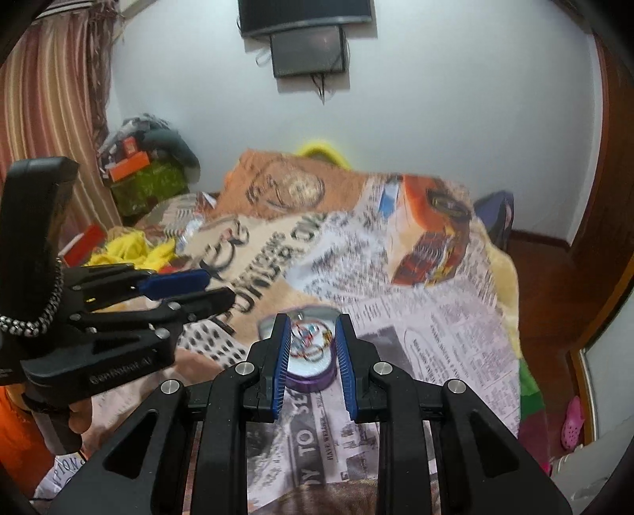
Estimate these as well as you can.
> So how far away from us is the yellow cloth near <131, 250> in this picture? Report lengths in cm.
approximately 57.5cm
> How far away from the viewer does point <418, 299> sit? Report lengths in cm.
approximately 31.3cm
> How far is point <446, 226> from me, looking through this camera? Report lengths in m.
approximately 0.529m
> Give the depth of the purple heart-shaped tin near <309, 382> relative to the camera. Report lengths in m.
approximately 0.215m
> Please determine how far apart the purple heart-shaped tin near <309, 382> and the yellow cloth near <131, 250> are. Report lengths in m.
approximately 0.648m
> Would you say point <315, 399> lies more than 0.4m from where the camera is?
no
